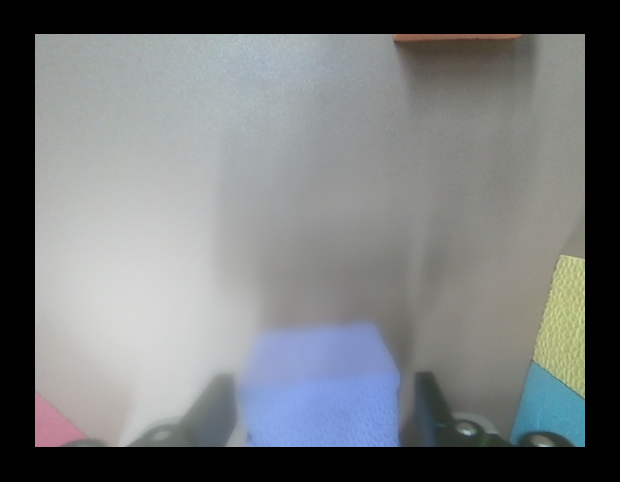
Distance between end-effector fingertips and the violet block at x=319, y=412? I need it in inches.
1.2

